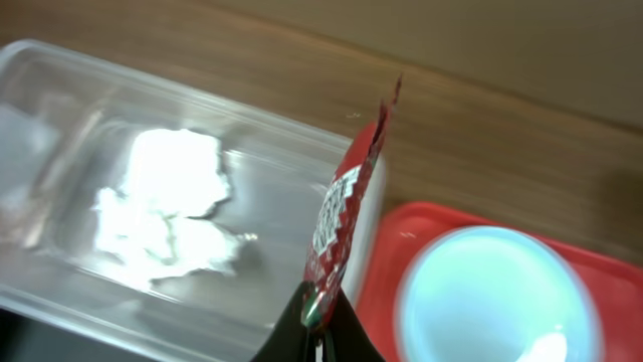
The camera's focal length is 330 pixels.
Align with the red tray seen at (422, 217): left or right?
Right
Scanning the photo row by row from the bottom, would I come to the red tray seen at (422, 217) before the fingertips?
No
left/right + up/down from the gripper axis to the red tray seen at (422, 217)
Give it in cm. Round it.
10 cm to the right and 11 cm down
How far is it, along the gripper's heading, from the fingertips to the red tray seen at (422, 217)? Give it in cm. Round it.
22 cm
